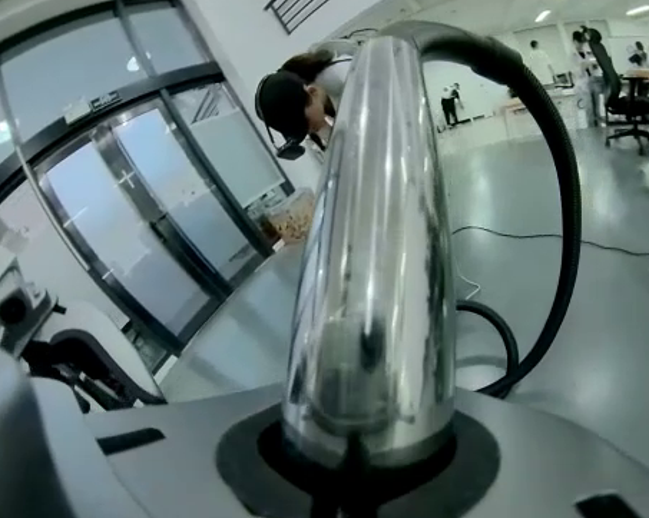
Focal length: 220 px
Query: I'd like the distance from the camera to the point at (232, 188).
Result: 280.1 centimetres.
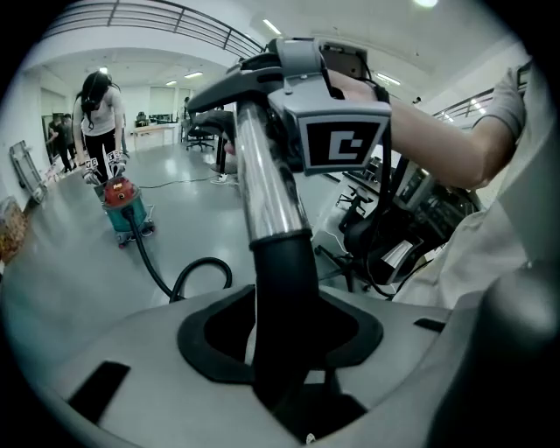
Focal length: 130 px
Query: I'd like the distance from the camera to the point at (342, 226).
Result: 92.3 centimetres.
